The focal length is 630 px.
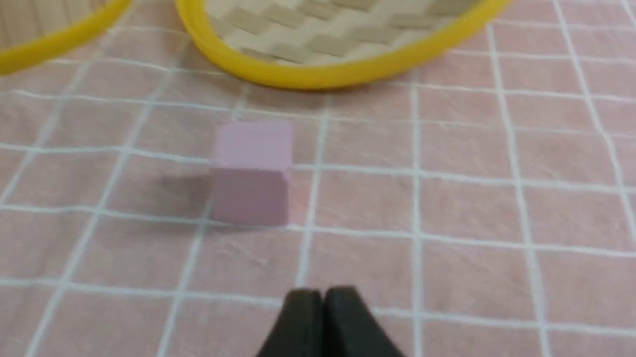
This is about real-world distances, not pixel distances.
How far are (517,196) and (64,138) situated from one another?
226 mm

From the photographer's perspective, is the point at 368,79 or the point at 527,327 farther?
the point at 368,79

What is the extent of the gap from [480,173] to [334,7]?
0.506 feet

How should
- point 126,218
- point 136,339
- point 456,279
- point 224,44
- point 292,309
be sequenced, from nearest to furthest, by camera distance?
point 292,309
point 136,339
point 456,279
point 126,218
point 224,44

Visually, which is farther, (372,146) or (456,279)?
(372,146)

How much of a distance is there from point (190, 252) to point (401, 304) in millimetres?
91

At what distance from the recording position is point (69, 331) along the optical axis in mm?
240

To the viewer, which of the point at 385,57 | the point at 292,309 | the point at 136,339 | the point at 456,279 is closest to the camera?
the point at 292,309

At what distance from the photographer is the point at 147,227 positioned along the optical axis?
0.280 m

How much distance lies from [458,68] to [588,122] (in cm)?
7.8

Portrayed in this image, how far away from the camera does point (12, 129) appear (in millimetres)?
328

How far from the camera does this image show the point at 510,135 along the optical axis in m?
0.331

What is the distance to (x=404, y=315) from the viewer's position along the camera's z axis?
0.819 ft

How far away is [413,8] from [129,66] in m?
0.170

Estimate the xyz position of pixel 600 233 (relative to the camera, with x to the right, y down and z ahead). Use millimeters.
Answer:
(123, 24, 284)

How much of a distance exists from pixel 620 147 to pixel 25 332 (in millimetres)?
287

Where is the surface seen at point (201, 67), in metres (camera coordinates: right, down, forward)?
(-0.069, -0.066, 0.374)

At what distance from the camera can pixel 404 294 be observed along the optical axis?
0.843ft

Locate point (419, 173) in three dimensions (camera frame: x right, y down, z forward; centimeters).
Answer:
(4.9, -0.3, 30.9)

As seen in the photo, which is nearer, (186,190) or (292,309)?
(292,309)

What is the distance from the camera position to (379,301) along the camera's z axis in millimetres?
254

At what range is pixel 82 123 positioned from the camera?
1.089 feet

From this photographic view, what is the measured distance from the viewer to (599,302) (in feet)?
0.842
